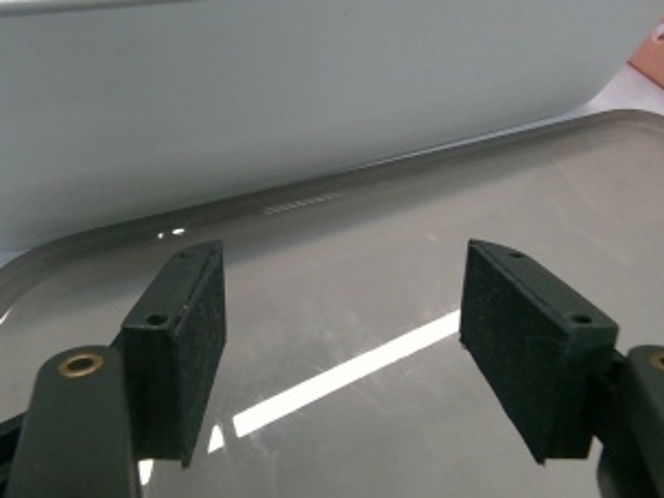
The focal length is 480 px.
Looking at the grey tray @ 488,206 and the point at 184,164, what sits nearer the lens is the point at 184,164.
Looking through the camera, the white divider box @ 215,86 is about 0.119 m away.
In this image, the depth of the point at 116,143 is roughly 0.118 m.
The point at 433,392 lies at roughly 0.136 m from the camera.
